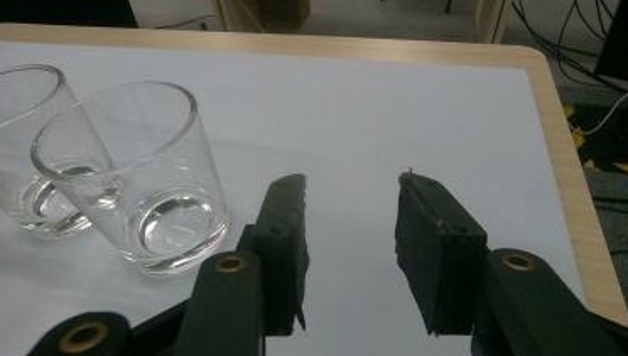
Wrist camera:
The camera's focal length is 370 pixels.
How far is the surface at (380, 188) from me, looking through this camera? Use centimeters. 24.3 cm.
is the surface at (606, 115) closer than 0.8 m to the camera No.
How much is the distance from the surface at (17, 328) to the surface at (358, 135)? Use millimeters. 239 mm.
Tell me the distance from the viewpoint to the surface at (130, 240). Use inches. 7.0 in.
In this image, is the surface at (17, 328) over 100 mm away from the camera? Yes.
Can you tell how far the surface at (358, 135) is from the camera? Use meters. 0.283 m.
